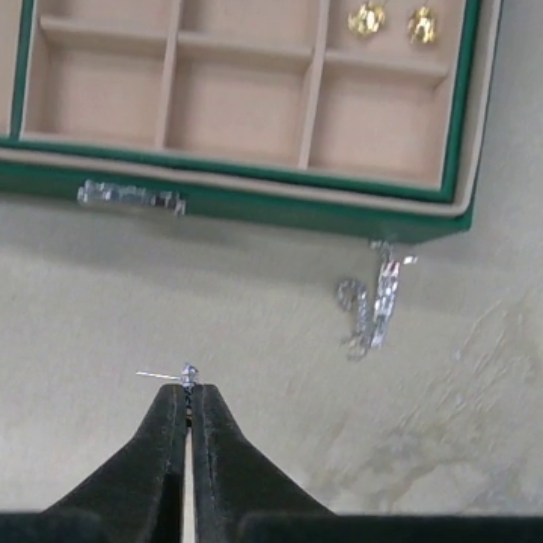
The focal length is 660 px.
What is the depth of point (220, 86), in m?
0.232
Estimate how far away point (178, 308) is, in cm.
27.8
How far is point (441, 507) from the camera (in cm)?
28.0
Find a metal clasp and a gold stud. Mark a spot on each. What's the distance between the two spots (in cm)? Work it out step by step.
Metal clasp: at (110, 196), depth ≈ 22.1 cm
Gold stud: at (421, 27), depth ≈ 22.8 cm
Difference in the image plane ≈ 12.4 cm
Depth difference = 22.8 − 22.1 = 0.7 cm
Straight-line distance = √(difference in the image plane² + depth difference²) = √(12.4² + 0.7²) = 12.4 cm
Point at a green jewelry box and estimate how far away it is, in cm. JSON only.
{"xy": [168, 86], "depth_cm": 21.9}
